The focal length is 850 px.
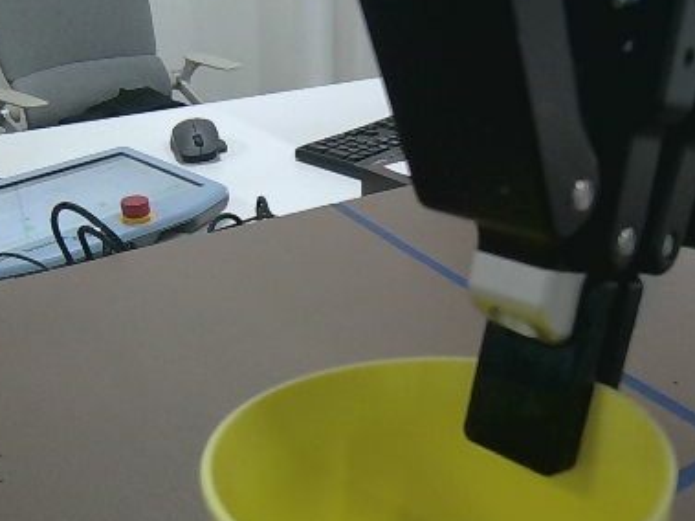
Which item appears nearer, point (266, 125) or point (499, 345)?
point (499, 345)

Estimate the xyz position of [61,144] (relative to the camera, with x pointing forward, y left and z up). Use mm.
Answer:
(1137, 373, 152)

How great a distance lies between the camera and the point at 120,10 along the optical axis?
2.07m

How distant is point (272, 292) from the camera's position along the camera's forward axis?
1.943ft

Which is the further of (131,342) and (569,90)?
(131,342)

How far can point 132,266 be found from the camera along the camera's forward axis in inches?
24.64

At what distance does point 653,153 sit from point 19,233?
2.539 ft

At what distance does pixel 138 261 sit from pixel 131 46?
1.59 meters

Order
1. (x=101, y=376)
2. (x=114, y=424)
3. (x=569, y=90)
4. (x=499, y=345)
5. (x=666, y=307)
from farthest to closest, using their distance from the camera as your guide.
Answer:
1. (x=666, y=307)
2. (x=101, y=376)
3. (x=114, y=424)
4. (x=499, y=345)
5. (x=569, y=90)

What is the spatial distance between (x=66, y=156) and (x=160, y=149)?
116 mm

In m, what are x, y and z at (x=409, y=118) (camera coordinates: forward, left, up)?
(0.153, -0.011, 0.025)

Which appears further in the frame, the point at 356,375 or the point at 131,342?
the point at 131,342

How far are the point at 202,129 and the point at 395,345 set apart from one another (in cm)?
67.9

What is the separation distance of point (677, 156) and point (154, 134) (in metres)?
1.08

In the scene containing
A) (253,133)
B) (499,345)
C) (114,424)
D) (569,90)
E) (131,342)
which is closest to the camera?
(569,90)

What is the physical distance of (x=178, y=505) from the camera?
1.310 feet

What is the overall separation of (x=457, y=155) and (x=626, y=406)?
0.06 metres

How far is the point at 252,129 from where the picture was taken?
1.22 meters

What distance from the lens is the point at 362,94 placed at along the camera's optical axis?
4.599 feet

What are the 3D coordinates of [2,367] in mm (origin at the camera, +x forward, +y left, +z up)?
(506, 202, -63)

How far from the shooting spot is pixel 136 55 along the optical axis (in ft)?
6.89

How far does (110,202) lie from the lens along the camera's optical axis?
2.976 ft

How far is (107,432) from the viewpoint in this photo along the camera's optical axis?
0.45m
